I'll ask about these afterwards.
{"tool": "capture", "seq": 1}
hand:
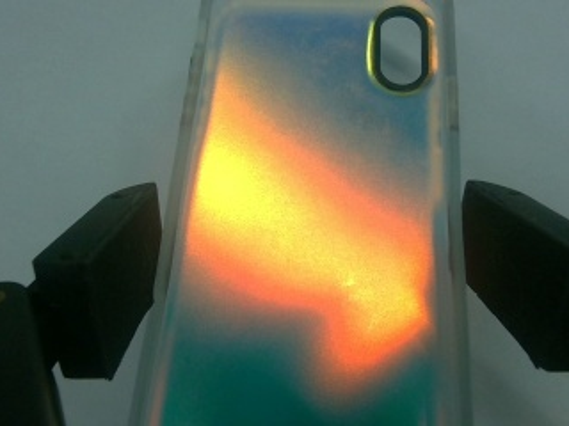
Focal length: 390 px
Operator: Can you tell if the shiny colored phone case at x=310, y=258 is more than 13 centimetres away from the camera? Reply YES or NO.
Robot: NO
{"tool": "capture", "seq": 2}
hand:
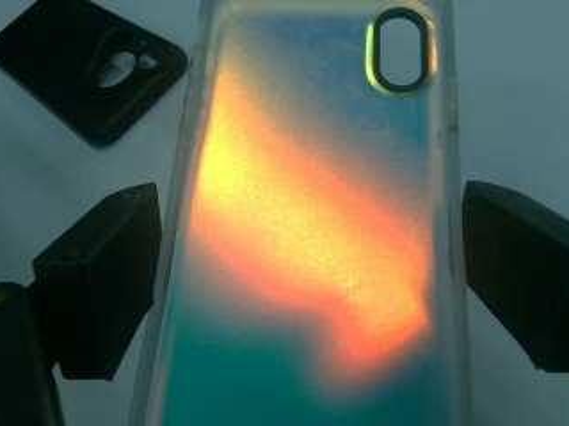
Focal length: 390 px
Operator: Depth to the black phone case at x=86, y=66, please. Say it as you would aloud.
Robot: Twenty-four centimetres
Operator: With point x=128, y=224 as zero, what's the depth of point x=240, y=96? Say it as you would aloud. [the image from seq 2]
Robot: Two centimetres
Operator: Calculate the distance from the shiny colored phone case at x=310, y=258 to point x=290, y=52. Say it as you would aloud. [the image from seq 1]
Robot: Five centimetres
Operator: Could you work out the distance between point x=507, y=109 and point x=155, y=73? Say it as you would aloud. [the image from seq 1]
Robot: Thirteen centimetres
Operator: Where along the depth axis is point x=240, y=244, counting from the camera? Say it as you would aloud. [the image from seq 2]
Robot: Nine centimetres
